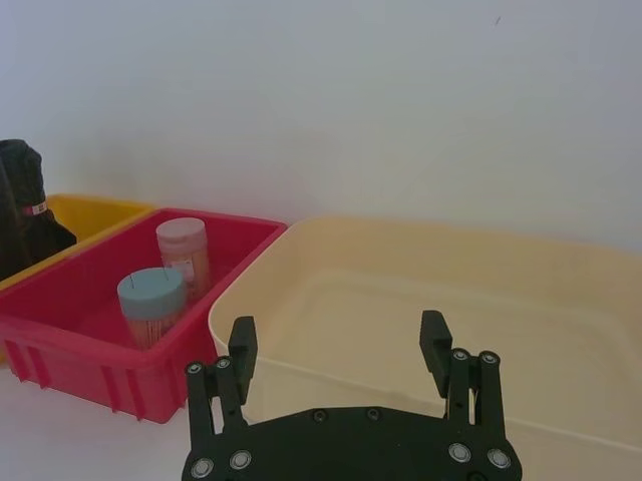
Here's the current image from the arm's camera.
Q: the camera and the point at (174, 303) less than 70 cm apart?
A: Yes
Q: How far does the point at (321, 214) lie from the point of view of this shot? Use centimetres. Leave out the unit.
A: 48.5
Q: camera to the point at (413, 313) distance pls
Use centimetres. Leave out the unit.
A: 42.0
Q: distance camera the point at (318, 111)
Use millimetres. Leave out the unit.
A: 428
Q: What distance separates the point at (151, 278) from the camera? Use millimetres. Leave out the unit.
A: 321
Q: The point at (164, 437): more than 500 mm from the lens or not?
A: No
